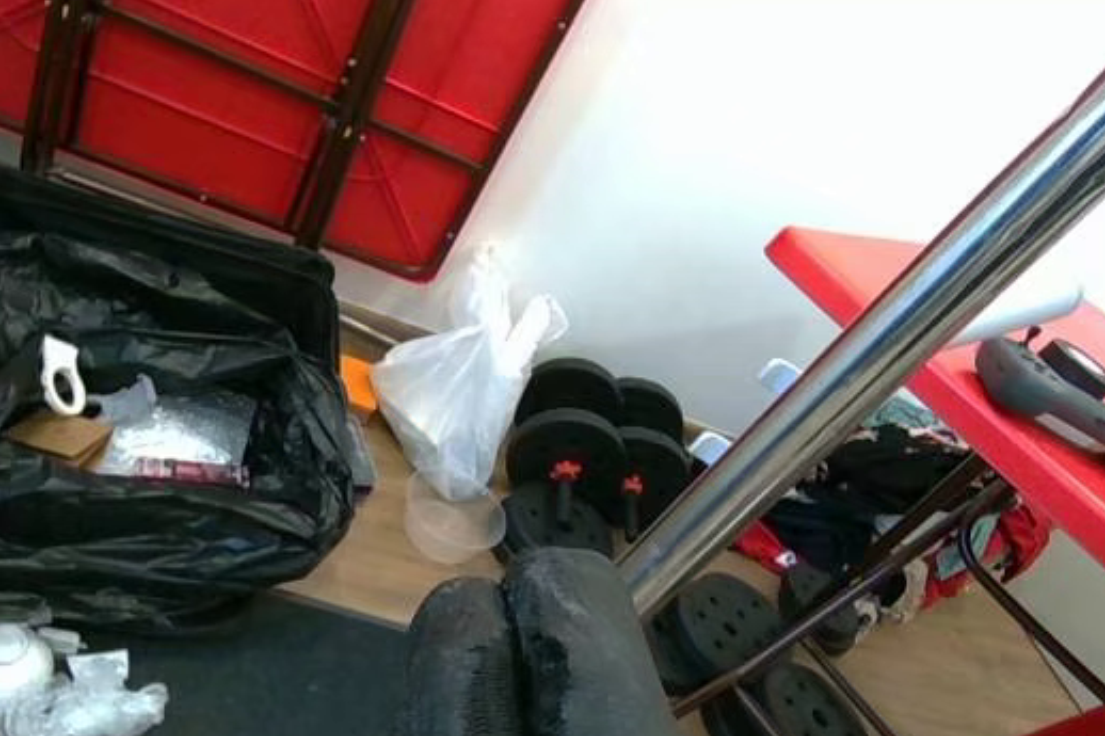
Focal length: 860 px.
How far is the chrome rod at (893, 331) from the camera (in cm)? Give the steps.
Actual size ~ 1.4 cm
Edges: (870, 308), (923, 361)
Size in the image = sqrt((923 - 870)**2 + (361 - 308)**2) = 75 px
Depth = focal length * actual size / size in the image = 860 * 1.4 / 75 = 16.1 cm
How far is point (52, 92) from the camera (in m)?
1.080
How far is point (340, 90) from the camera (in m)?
1.139
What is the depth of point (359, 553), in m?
1.158
